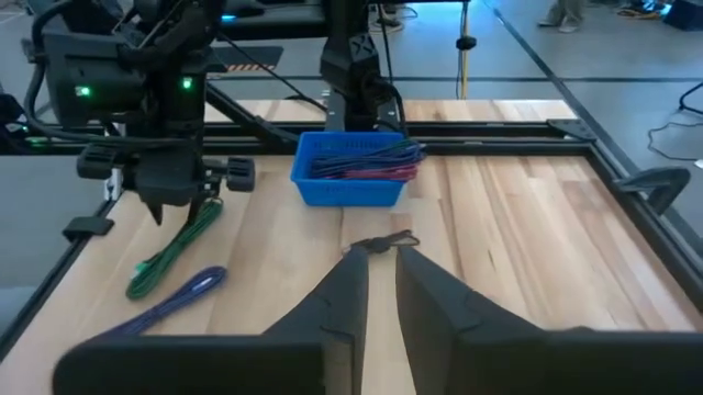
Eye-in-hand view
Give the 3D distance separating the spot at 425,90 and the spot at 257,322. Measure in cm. 253.5
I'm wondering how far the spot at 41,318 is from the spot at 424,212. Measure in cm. 46.9
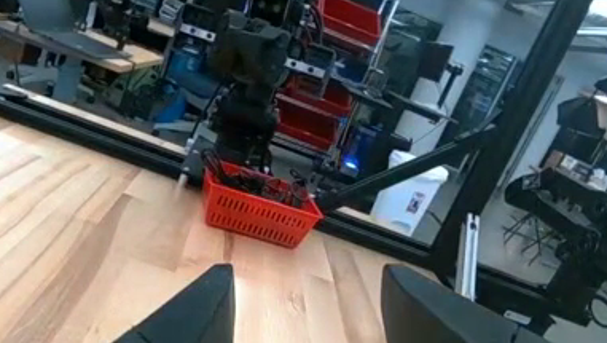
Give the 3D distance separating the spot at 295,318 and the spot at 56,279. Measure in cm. 22.8
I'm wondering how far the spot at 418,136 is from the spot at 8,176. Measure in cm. 434.6
